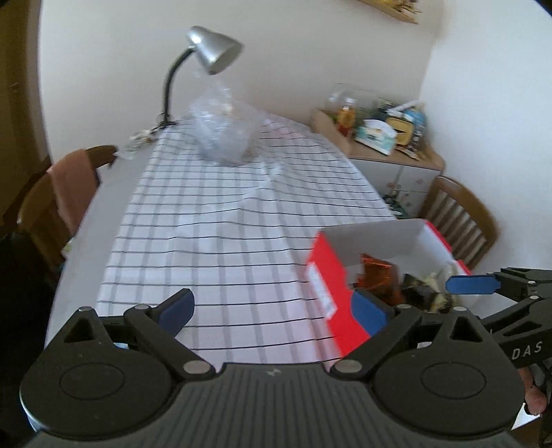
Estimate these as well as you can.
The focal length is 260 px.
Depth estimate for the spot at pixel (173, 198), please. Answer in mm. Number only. 589
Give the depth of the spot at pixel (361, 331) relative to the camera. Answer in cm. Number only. 30.9
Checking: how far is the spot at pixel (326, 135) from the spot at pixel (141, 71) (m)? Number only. 0.819
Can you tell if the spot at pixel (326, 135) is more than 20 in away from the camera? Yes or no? Yes
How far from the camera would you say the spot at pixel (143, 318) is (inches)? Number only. 3.2
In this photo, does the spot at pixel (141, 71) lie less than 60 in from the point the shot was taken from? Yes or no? Yes
